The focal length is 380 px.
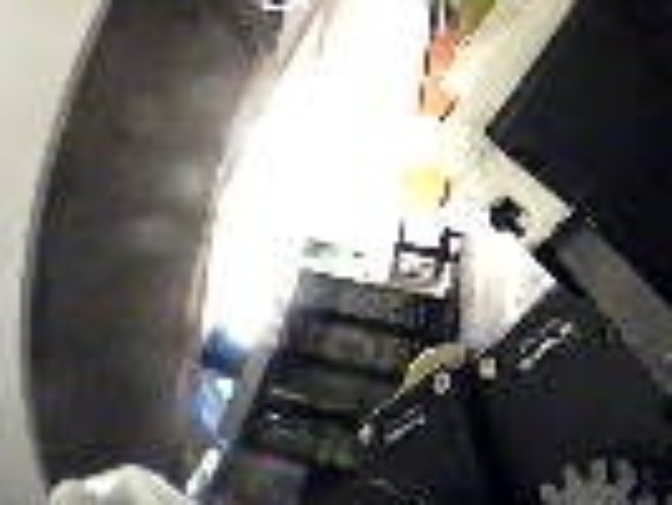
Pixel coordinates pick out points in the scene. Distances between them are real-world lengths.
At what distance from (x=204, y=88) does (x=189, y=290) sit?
65.94 inches

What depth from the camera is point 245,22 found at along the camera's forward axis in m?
2.57

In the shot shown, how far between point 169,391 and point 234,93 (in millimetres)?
2672

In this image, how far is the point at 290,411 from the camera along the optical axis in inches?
156.28

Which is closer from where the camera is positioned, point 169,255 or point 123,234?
point 123,234

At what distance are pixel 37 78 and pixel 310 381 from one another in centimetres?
364.0

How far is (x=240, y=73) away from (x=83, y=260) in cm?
188.3

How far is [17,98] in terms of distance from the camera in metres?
1.47

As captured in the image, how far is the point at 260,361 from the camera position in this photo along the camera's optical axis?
3.84 m

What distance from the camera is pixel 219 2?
7.231 ft

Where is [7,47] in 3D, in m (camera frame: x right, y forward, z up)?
(-1.820, 1.472, 0.915)

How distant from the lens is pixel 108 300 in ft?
7.40

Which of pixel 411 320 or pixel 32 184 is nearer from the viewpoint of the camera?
pixel 32 184

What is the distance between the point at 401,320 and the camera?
14.664 feet

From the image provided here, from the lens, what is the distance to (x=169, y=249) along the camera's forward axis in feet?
9.03

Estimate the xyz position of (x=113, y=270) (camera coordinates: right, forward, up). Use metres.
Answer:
(-1.331, 2.221, -0.185)

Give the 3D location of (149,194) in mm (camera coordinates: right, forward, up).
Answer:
(-1188, 2320, 306)

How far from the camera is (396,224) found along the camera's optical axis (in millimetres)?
4800

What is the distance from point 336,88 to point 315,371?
338.5 cm

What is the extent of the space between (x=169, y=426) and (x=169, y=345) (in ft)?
3.13

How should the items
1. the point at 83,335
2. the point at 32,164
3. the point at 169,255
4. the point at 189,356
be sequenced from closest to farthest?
the point at 32,164 < the point at 83,335 < the point at 169,255 < the point at 189,356

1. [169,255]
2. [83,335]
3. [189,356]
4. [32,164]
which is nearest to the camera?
[32,164]

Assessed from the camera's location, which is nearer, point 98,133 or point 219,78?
point 98,133
